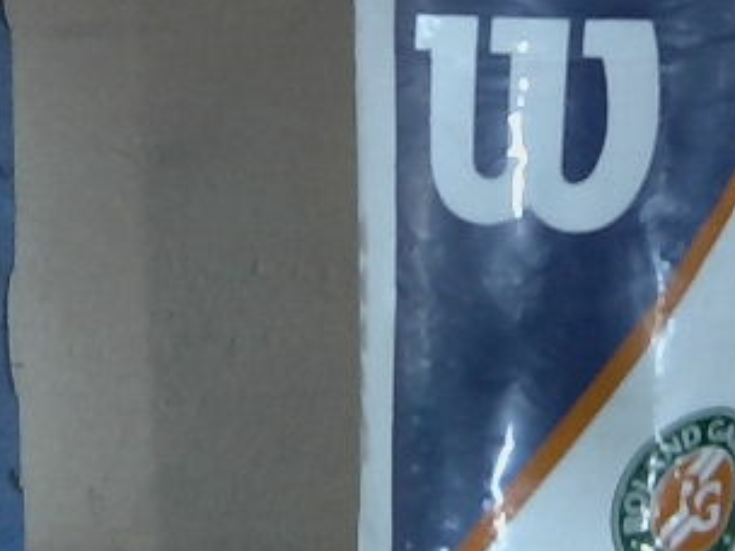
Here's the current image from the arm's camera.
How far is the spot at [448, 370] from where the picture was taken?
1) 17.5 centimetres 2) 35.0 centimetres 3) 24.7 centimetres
1
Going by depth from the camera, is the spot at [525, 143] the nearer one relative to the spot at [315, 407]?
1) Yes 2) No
1
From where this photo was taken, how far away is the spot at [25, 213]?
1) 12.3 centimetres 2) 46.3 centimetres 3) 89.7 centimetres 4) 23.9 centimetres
4
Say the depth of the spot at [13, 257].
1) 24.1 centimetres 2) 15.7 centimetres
1
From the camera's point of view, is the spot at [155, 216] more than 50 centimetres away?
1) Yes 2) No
2
